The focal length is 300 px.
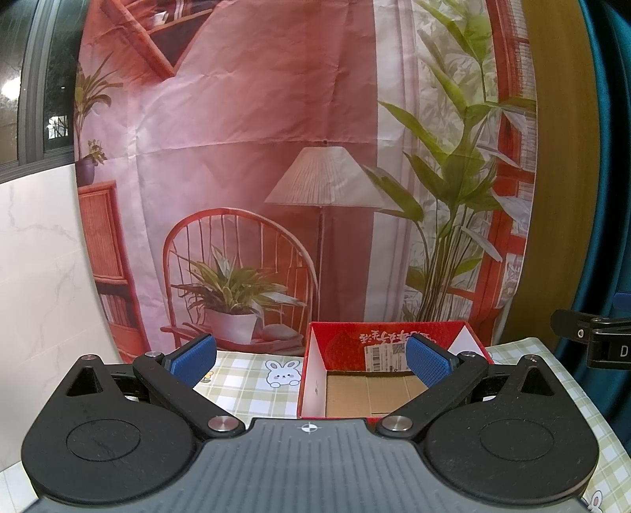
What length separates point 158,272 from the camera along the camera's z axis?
707mm

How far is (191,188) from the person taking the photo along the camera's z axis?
61.1cm

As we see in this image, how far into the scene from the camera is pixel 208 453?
0.160 feet

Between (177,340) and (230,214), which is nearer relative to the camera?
(230,214)

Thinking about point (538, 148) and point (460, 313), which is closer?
point (538, 148)

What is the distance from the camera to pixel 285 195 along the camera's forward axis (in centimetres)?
58.4

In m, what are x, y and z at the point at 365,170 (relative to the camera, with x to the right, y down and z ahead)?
(0.109, -0.188, 0.551)

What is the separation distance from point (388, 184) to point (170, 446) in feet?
1.91

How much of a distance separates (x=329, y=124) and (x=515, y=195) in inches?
17.28

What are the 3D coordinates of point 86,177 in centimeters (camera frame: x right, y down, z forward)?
(-64.0, -25.6, 63.8)

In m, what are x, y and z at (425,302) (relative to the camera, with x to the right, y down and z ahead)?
(0.283, 0.087, 0.681)

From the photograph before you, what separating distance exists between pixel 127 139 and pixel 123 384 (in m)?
0.73

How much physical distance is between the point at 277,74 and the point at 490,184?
19.97 inches

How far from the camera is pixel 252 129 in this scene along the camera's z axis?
550mm

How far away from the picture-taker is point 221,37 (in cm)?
48.1

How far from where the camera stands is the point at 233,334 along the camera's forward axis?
0.71 meters

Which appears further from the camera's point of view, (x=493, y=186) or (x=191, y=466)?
(x=493, y=186)

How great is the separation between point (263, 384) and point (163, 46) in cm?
80.8

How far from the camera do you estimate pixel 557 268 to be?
605 mm

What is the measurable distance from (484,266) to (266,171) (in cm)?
54.1

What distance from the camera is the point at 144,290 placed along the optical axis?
2.422ft

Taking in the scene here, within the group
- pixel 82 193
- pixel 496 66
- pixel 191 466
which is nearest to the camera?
pixel 191 466

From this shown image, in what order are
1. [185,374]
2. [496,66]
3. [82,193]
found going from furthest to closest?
1. [82,193]
2. [496,66]
3. [185,374]
